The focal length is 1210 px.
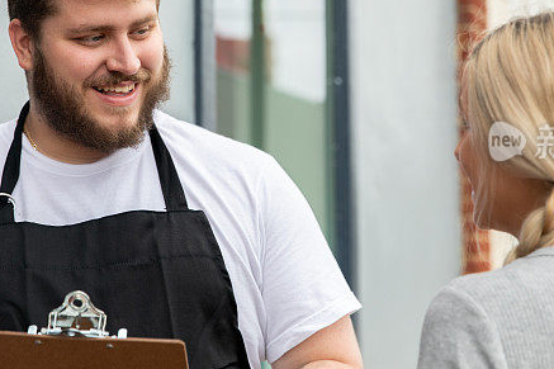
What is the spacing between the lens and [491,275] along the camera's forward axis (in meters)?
1.70

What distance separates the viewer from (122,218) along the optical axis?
2.27 meters

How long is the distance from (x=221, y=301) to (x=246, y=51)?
235 cm

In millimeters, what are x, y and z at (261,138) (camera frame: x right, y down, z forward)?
(-59, -176, 4645)

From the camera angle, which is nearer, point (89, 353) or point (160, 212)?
point (89, 353)

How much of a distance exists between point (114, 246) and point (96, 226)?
5 centimetres

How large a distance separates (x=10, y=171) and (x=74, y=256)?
0.25 m

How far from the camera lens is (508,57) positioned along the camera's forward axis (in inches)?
69.2

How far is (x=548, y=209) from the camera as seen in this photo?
1.76 metres

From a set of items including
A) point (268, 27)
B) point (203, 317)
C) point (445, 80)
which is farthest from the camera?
point (445, 80)

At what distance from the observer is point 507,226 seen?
1.88m

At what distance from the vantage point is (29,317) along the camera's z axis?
2153 mm

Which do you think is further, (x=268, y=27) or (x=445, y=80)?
(x=445, y=80)

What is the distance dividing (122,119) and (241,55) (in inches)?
85.3

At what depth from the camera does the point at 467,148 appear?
6.17ft

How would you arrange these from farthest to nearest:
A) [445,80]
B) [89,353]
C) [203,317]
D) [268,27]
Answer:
[445,80] > [268,27] > [203,317] > [89,353]

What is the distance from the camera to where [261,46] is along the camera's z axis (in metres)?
4.67

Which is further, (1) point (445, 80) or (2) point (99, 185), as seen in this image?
(1) point (445, 80)

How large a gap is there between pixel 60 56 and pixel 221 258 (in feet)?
1.64

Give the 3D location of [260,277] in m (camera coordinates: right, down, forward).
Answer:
(-0.03, 0.18, 2.38)

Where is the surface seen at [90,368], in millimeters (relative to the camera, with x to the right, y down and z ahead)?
(-274, 270, 1779)

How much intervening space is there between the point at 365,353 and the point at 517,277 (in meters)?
3.56

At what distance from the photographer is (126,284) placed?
2.22 metres
